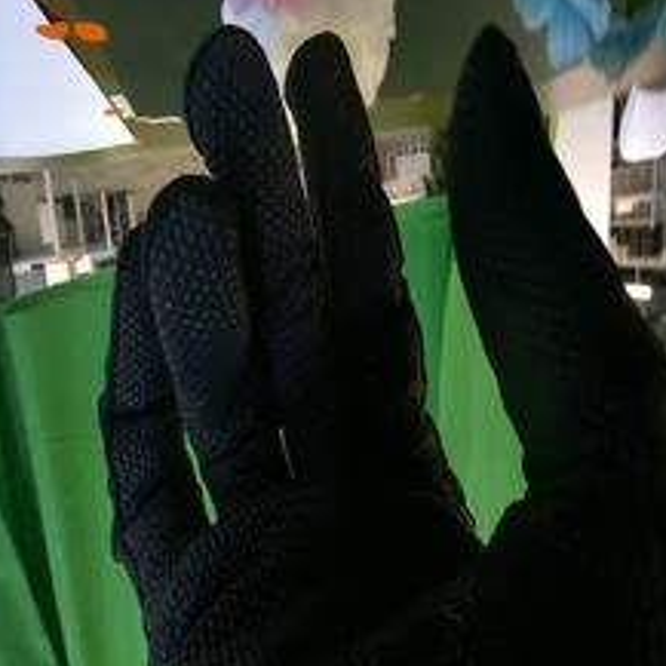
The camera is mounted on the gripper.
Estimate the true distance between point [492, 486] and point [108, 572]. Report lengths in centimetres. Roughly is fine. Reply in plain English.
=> They're about 124 cm apart.
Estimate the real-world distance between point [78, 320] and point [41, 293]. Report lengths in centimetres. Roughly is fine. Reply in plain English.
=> ~7 cm
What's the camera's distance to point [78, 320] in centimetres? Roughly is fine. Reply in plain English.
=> Roughly 79 cm from the viewpoint.
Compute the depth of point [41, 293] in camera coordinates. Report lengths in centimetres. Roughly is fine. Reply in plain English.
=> Depth: 75 cm.
